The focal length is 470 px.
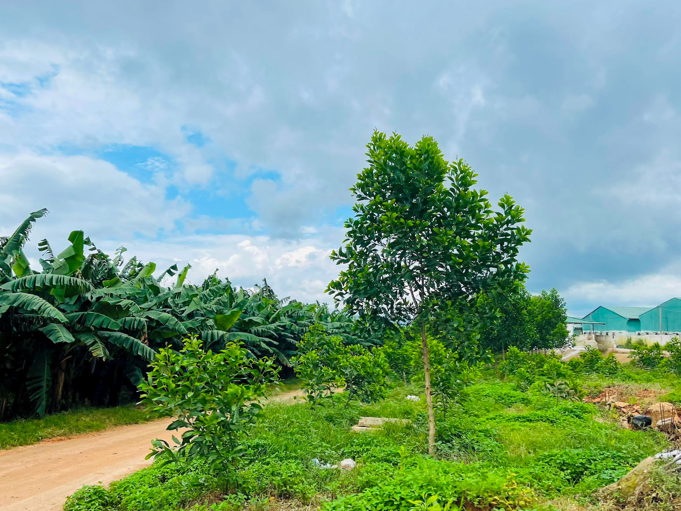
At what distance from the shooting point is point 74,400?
1405 cm

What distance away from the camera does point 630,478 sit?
5.37 metres

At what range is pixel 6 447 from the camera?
32.4ft

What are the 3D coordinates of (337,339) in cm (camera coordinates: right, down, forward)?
(-7, 230, 1273)

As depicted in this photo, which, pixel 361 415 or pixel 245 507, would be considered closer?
pixel 245 507

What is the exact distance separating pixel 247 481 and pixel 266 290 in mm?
21521

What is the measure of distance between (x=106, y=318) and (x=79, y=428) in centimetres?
295

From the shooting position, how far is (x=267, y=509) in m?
5.40

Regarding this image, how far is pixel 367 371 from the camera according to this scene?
12.0 m

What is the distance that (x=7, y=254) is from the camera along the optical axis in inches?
447

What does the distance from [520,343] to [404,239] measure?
22.0 m

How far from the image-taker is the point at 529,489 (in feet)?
16.5

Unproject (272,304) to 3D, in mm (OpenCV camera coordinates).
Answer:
(-3506, 2539, 24083)

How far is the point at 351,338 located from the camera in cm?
2853

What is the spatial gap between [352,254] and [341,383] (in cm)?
550

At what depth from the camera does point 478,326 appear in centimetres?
723

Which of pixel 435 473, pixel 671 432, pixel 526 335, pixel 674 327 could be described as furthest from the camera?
pixel 674 327

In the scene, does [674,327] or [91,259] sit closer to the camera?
[91,259]

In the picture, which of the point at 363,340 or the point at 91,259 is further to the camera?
the point at 363,340

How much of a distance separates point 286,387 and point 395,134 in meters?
16.9

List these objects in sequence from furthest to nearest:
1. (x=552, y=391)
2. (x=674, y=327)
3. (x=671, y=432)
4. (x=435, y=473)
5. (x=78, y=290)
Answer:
(x=674, y=327), (x=552, y=391), (x=78, y=290), (x=671, y=432), (x=435, y=473)

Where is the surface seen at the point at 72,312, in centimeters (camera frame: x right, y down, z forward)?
(-702, 150, 1202)

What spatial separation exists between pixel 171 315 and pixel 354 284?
9.71 m
